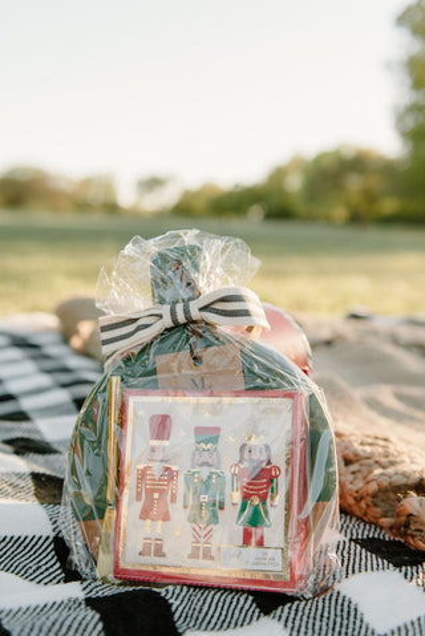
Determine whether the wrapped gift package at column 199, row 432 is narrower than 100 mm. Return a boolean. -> false
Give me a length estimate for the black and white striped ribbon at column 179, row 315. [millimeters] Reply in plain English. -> In real life, the black and white striped ribbon at column 179, row 315 is about 112 mm long.
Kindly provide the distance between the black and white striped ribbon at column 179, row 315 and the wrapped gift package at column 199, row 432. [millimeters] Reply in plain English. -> The real-world distance between the black and white striped ribbon at column 179, row 315 and the wrapped gift package at column 199, row 432 is approximately 84 mm.
